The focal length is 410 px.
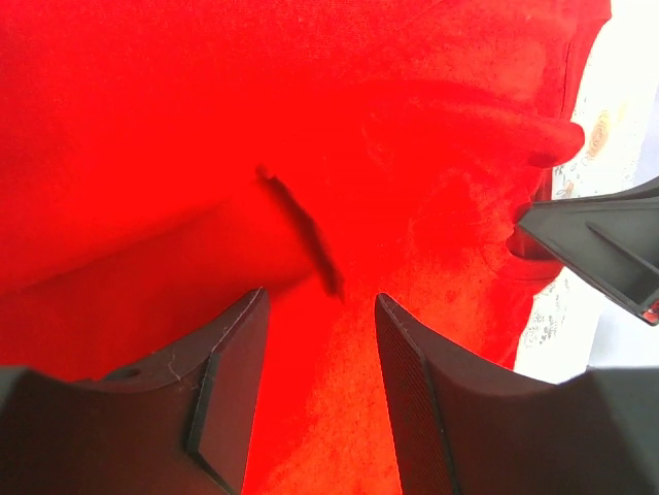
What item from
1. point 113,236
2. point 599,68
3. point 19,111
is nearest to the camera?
point 19,111

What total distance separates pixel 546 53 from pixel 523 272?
0.440 ft

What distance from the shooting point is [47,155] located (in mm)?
97

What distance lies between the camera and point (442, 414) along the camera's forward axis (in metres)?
0.063

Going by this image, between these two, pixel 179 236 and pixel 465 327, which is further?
pixel 465 327

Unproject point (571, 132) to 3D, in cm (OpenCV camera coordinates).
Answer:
(12.8, -6.1, 20.4)

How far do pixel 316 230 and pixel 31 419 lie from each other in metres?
0.126

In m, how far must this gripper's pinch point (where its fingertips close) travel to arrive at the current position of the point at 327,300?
0.025

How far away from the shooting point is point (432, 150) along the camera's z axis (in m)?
0.175

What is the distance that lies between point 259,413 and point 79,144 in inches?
4.84

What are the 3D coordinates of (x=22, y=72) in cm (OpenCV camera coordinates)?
(-6.7, -4.0, 8.9)

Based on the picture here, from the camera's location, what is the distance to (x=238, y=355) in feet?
0.326

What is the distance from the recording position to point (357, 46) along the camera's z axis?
0.462 feet

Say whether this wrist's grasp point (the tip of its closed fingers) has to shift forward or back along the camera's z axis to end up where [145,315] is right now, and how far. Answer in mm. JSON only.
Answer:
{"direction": "back", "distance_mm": 24}

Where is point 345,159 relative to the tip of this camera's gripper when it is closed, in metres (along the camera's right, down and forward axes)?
(0.010, -0.052, 0.000)

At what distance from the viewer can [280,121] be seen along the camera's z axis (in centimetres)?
13.2

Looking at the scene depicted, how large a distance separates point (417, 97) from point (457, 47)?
0.123ft

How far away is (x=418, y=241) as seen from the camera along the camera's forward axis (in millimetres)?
198

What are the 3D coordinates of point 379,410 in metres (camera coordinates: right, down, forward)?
(0.033, 0.091, 0.229)

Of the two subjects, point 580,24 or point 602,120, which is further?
point 602,120

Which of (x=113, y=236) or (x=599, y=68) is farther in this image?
(x=599, y=68)

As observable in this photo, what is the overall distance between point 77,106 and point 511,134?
176 millimetres

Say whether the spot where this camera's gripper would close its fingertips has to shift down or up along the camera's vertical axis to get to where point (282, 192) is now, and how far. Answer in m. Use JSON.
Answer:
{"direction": "up", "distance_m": 0.039}

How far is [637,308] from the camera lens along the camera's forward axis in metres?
0.218

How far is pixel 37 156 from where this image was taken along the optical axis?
95mm

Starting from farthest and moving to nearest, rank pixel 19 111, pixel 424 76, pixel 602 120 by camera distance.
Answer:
pixel 602 120, pixel 424 76, pixel 19 111

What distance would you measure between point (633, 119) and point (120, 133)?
0.398m
